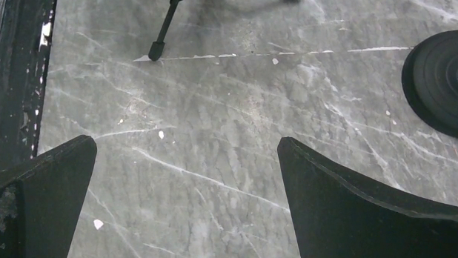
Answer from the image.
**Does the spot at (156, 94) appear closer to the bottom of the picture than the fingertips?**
no

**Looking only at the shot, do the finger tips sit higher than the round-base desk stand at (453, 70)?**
no

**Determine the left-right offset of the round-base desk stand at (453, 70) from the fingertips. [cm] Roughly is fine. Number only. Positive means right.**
25

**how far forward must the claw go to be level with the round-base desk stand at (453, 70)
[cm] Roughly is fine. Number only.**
14

